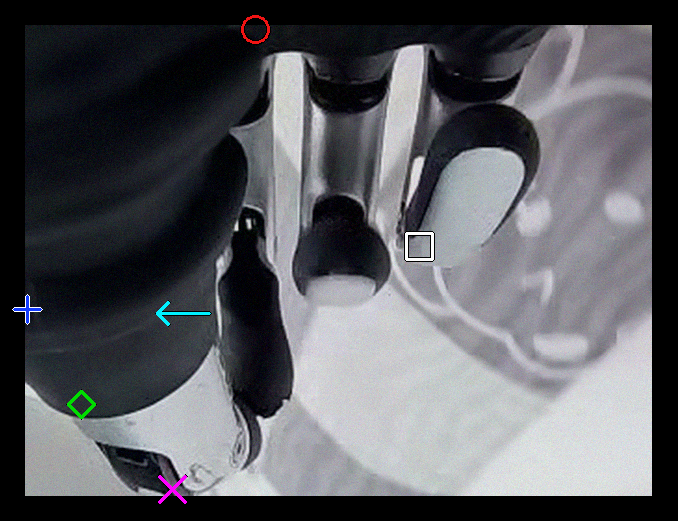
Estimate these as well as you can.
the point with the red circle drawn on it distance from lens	0.070 metres
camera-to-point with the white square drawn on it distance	0.127 metres
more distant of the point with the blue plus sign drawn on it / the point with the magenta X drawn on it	The point with the magenta X drawn on it
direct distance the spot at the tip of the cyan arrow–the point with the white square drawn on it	0.076 metres
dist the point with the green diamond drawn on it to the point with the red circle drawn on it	0.050 metres
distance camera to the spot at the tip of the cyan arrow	0.061 metres
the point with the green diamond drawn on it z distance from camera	0.066 metres
